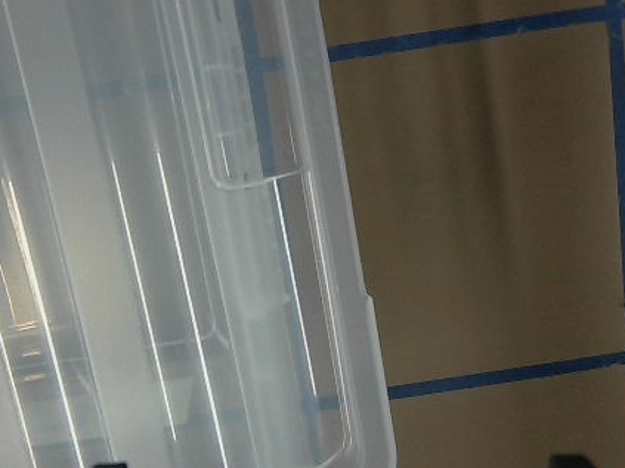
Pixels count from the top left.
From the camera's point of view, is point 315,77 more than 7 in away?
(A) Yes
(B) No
A
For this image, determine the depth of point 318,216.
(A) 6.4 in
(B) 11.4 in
B
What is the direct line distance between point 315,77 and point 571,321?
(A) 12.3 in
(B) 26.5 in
A
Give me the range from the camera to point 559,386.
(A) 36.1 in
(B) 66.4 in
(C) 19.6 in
C
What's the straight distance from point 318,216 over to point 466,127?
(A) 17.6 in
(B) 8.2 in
B
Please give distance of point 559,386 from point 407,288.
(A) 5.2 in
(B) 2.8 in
A
